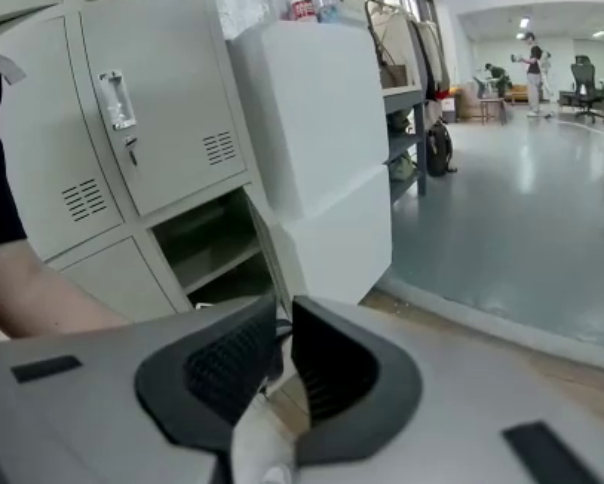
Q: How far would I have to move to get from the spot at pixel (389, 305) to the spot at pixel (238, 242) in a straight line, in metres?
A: 0.723 m
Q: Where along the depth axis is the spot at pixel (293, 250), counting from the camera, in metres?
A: 0.610 m
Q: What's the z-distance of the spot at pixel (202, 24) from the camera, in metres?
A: 0.295 m
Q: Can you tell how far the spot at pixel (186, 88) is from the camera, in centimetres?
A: 33.4 cm
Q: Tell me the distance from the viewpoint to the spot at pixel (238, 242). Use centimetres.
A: 71.3 cm
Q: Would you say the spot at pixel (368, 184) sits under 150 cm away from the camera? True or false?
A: True
